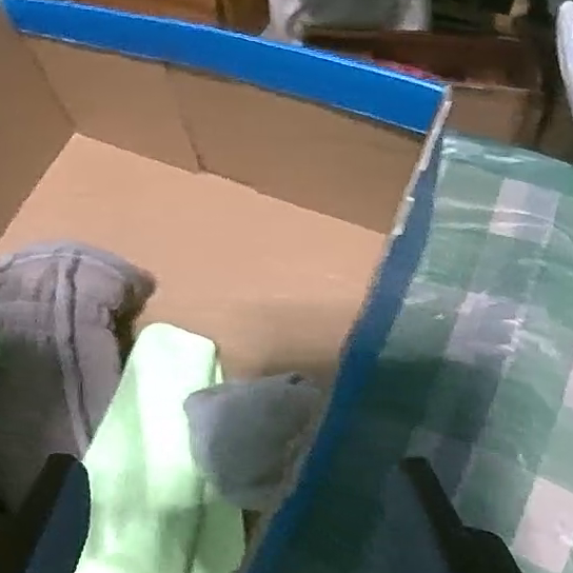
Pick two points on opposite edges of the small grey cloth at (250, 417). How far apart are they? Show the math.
Physical span ~ 5.0 cm
Edges: (215, 489), (271, 375)
Span in pixels = sqrt((271 - 215)**2 + (489 - 375)**2) = 127 px
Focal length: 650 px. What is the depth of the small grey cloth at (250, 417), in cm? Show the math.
Depth = focal length * physical span / span in pixels = 650 * 5.0 / 127 = 25.6 cm
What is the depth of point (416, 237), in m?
0.25
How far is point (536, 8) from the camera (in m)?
0.70
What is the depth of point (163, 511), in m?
0.26
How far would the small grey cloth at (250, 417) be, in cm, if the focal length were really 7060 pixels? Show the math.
Depth = focal length * physical span / span in pixels = 7060 * 5.0 / 127 = 278.0 cm
